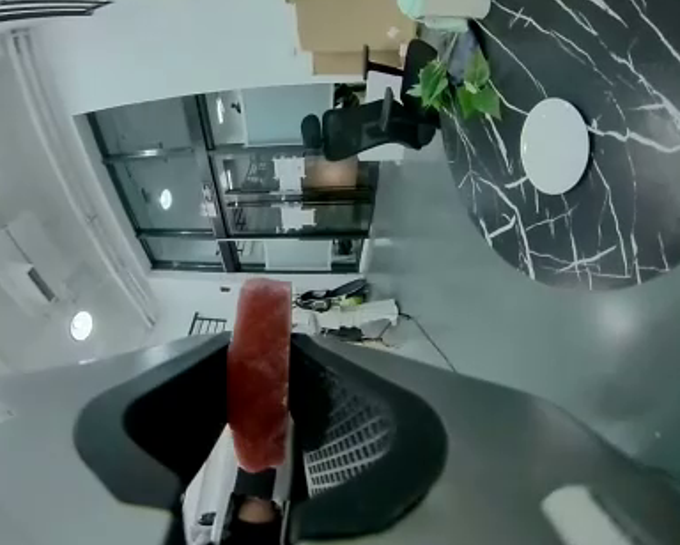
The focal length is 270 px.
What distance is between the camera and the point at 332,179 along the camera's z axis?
393.9 centimetres

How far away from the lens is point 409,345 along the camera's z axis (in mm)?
3066

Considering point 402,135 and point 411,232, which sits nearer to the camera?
point 402,135

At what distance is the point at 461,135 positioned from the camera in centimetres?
66.5

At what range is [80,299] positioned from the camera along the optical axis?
361.4 cm

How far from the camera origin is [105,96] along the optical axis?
81.81 inches

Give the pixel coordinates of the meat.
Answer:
[261, 368]

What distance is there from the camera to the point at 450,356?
85.39 inches

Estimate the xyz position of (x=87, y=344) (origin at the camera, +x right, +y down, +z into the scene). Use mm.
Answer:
(-4806, 1766, 3913)

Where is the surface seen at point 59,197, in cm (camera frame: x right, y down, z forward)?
(-440.7, -96.2, 265.5)

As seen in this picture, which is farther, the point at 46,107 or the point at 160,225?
the point at 160,225

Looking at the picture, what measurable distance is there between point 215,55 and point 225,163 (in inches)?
64.93

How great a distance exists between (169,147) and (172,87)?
1.14 meters

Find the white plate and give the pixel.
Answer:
(555, 145)

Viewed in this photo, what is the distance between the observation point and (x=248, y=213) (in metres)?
4.23

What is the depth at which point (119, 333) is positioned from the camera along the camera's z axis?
4835 millimetres

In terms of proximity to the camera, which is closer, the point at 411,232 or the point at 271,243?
the point at 411,232

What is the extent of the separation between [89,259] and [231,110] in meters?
4.05

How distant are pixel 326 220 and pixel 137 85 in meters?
3.56
